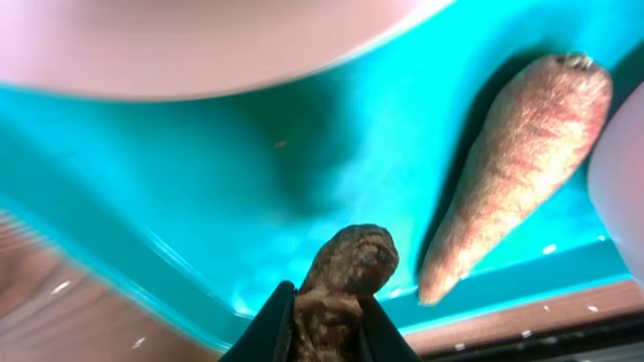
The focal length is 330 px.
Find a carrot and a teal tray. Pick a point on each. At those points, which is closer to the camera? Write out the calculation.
Carrot: at (546, 115), depth ≈ 7.9 cm
Teal tray: at (193, 194), depth ≈ 11.8 cm
Comparison: 7.9 < 11.8
Closer to the camera: carrot
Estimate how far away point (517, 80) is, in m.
0.09
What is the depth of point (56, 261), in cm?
14.0
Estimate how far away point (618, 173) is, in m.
0.10
